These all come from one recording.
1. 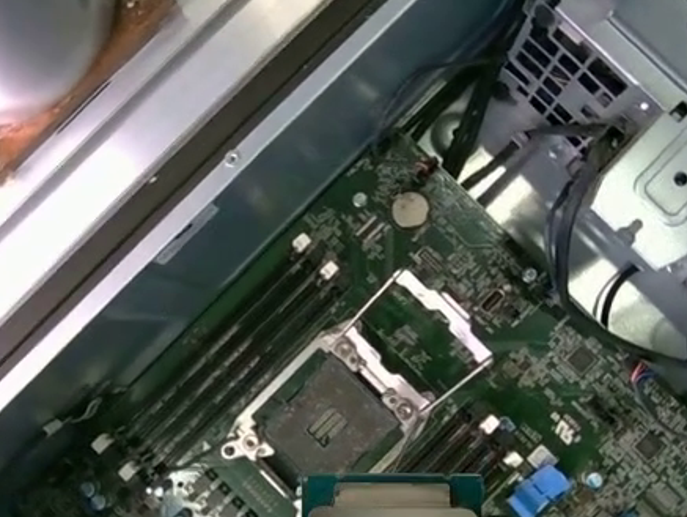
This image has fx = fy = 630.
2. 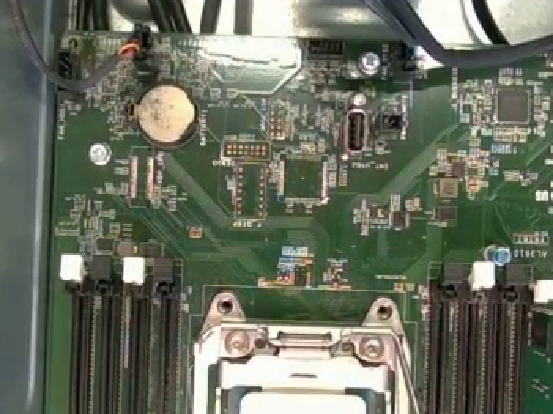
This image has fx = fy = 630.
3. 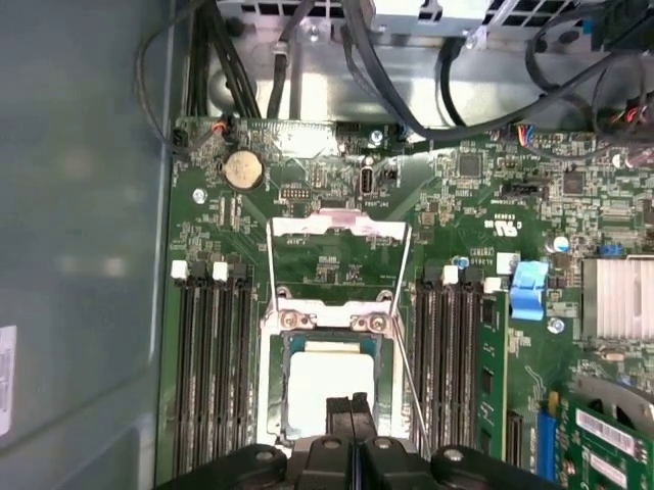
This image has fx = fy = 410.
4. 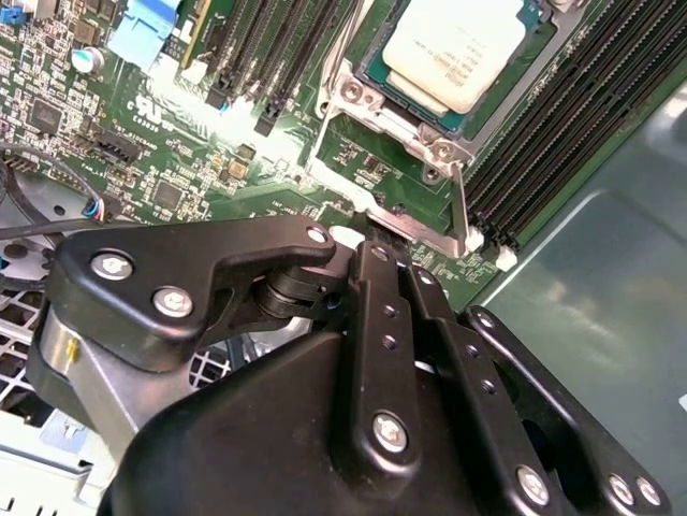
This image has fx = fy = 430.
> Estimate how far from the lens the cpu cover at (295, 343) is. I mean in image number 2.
8.3 in
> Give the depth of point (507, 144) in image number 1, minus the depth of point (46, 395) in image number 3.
9.3 in
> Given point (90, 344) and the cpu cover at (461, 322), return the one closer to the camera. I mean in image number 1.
Point (90, 344)
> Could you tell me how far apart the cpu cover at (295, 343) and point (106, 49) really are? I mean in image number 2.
4.9 in
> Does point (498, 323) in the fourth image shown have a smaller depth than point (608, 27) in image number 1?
Yes
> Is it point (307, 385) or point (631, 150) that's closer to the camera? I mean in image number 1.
Point (631, 150)
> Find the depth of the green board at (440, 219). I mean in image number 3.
8.7 in
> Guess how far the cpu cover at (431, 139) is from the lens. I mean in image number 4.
7.2 in
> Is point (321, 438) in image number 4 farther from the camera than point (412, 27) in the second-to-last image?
No
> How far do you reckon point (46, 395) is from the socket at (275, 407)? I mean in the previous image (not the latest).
4.4 in
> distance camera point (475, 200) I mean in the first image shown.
13.6 in
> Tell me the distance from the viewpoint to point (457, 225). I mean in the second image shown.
8.7 in
